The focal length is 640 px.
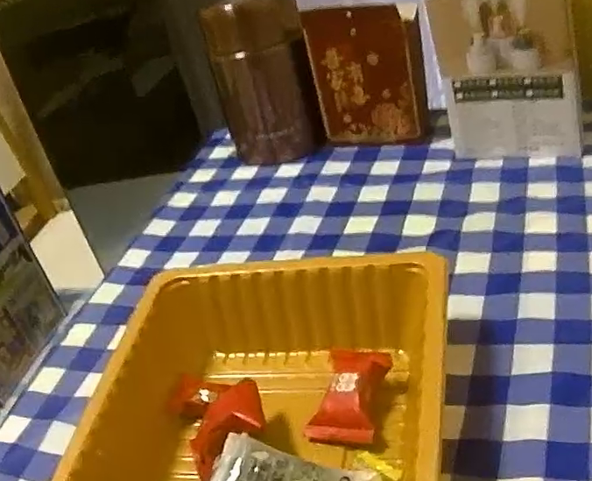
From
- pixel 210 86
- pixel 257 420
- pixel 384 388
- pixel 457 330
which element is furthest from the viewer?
pixel 210 86

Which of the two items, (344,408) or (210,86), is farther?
(210,86)

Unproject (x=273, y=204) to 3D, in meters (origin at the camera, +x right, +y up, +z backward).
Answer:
(-0.023, 0.037, -0.674)

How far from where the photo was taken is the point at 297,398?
43.9 cm

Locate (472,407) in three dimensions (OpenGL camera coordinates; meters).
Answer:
(0.113, -0.104, -0.396)

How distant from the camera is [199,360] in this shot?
482 mm

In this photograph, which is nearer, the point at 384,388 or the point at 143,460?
the point at 143,460

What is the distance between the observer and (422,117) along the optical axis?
71.1cm

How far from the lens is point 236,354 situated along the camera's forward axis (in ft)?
1.605

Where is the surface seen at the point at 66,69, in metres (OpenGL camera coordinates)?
(-0.362, 0.281, -0.977)

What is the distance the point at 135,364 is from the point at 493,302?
0.262 metres

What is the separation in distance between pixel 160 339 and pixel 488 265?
0.859 feet

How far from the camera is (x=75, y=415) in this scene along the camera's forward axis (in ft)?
1.550

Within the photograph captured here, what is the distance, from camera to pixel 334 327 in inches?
18.24

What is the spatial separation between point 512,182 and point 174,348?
0.353 m

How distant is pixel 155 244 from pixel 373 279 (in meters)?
0.296

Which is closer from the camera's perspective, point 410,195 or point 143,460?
point 143,460

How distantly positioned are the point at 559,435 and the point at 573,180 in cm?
30.7

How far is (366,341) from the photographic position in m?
0.461

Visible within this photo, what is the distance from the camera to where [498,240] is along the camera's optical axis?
537 mm

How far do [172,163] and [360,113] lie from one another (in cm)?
41.6

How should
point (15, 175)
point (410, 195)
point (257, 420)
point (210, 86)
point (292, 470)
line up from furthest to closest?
point (15, 175)
point (210, 86)
point (410, 195)
point (257, 420)
point (292, 470)

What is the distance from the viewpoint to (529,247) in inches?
20.31
